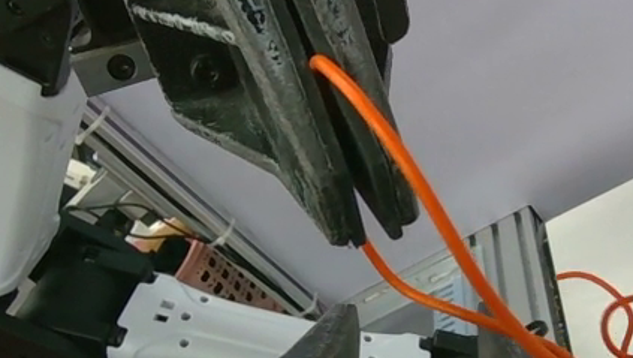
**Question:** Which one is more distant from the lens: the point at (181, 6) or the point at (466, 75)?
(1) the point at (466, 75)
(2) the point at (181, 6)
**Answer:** 1

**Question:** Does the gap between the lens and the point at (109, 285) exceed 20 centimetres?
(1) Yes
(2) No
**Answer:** 1

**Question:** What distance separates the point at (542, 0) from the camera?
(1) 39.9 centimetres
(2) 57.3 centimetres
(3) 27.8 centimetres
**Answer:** 2

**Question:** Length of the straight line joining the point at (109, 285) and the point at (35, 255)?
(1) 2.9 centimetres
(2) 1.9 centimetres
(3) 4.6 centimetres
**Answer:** 3

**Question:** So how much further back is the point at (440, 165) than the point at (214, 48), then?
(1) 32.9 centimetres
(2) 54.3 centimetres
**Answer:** 2

